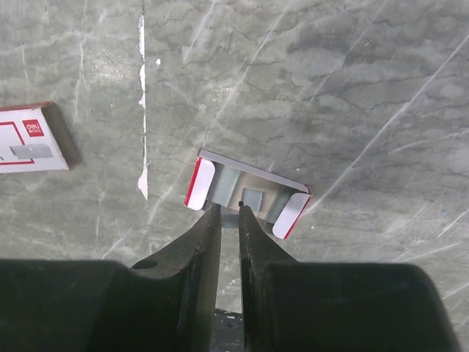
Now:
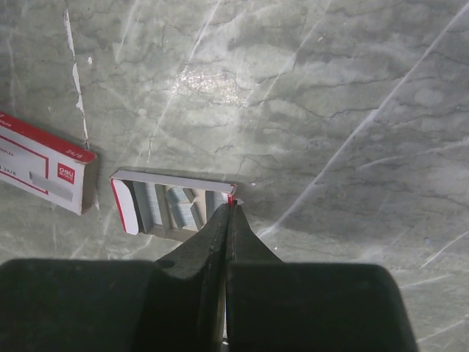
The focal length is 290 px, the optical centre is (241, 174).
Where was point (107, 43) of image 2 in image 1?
[177, 47]
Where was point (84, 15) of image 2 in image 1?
[159, 21]
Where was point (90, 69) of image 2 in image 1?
[158, 69]
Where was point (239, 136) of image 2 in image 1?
[289, 127]
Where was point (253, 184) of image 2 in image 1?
[298, 169]
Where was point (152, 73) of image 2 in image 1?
[216, 72]
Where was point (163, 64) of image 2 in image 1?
[227, 65]
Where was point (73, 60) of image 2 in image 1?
[142, 61]
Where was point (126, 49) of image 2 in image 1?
[194, 52]
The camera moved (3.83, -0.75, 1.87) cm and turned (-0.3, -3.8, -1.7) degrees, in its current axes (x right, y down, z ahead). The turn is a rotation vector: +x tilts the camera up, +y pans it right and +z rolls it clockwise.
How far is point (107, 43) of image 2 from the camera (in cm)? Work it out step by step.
Match in image 1: (177, 47)
Lens distortion: small
Without the rotation = (177, 47) rotated by (0.3, 3.8, 1.7) degrees = (201, 45)
Disparity in x = 201 - 107 = 94 px
Pixels from centre = 201 - 241 = -40 px
Depth = (focal length * move right - pixels from centre * move ahead) / disparity = (290 * 3.83 - (-40) * 1.87) / 94 = (1110.7 - (-74.8)) / 94 = 1185.5 / 94 = 12.6 cm
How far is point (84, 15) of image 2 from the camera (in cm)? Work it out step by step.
Match in image 1: (159, 21)
Lens distortion: small
Without the rotation = (159, 21) rotated by (0.3, 3.8, 1.7) degrees = (184, 19)
Disparity in x = 184 - 84 = 100 px
Pixels from centre = 184 - 241 = -57 px
Depth = (focal length * move right - pixels from centre * move ahead) / disparity = (290 * 3.83 - (-57) * 1.87) / 100 = (1110.7 - (-106.59)) / 100 = 1217.29 / 100 = 12.2 cm
